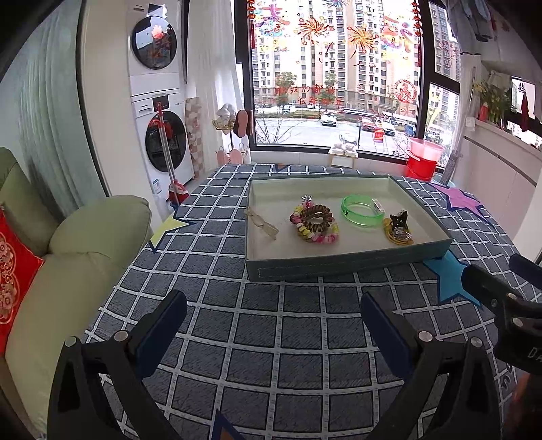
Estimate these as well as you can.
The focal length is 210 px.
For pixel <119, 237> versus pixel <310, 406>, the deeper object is pixel <119, 237>.
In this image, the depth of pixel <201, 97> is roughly 158.5 centimetres.
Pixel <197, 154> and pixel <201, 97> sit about 57.3 centimetres from each other.
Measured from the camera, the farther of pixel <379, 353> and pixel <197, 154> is pixel <197, 154>.
